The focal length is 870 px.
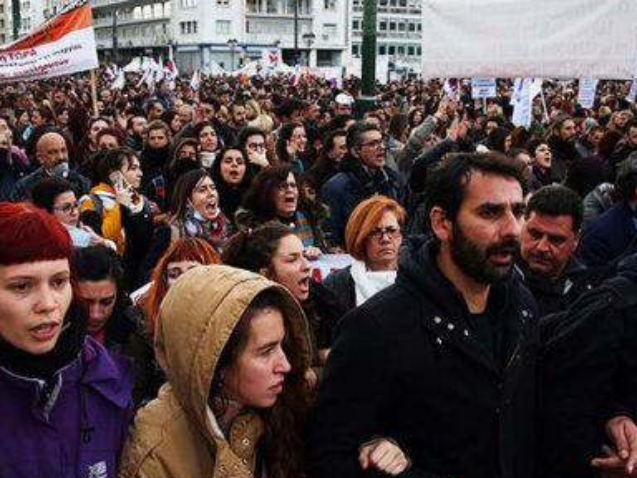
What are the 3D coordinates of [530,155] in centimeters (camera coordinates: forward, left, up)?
(902, -219, 87)

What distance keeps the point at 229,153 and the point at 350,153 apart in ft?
4.08

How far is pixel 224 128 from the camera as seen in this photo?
11755mm

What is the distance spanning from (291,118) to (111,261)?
10536 millimetres

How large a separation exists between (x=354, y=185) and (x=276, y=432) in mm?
4823

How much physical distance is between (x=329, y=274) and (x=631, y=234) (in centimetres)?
204

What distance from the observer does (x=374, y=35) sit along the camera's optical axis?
38.3 feet

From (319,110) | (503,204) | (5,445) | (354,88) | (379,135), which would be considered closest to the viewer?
(5,445)

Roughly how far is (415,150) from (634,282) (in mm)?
6917

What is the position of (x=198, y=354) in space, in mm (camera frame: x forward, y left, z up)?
(2314, 320, -307)

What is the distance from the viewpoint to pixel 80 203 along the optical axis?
6002mm

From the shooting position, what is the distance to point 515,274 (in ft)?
9.49

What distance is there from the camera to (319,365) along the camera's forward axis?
3.72m

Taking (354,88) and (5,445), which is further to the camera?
(354,88)

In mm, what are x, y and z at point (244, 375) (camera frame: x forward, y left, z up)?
(2398, 204, -377)

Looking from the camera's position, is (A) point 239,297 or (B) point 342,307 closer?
(A) point 239,297

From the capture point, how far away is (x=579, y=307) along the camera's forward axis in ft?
9.77

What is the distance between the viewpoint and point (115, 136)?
8845 millimetres

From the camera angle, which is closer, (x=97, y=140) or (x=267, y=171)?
(x=267, y=171)

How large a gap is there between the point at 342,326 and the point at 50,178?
10.6 ft

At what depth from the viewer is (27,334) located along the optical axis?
2.28 metres

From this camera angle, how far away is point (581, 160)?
797 cm

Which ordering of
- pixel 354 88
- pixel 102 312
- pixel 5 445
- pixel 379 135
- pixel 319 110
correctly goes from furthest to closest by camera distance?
pixel 354 88, pixel 319 110, pixel 379 135, pixel 102 312, pixel 5 445
